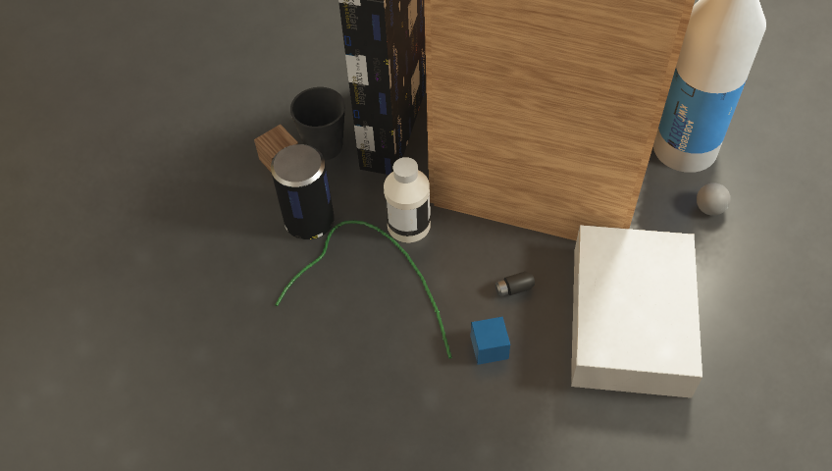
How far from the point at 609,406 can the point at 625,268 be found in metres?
0.164

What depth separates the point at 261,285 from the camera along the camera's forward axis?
1171 millimetres

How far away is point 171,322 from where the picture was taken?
1.145 m

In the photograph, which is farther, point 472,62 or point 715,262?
point 715,262

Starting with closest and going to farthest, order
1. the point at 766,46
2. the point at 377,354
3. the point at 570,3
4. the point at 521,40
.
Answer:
the point at 570,3 → the point at 521,40 → the point at 377,354 → the point at 766,46

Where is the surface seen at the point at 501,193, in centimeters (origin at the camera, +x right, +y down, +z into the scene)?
(10.8, -5.2, 116.5)

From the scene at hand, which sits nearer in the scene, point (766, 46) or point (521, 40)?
point (521, 40)

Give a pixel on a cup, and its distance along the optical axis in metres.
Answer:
(319, 114), 1.281 metres

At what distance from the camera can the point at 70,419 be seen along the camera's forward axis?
3.529 ft

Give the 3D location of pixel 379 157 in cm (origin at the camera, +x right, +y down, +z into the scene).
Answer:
(-4.9, -10.4, 123.7)

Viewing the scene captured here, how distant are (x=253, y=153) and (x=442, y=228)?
29.2 cm

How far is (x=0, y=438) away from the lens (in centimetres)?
106.5

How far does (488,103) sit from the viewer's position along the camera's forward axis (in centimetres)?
103.8

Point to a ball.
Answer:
(713,199)

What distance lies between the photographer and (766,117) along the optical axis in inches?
51.34

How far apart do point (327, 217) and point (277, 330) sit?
6.26 inches

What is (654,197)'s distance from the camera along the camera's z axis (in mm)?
1231

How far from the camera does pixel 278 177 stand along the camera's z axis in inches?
43.85

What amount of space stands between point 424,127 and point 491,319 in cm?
34.3
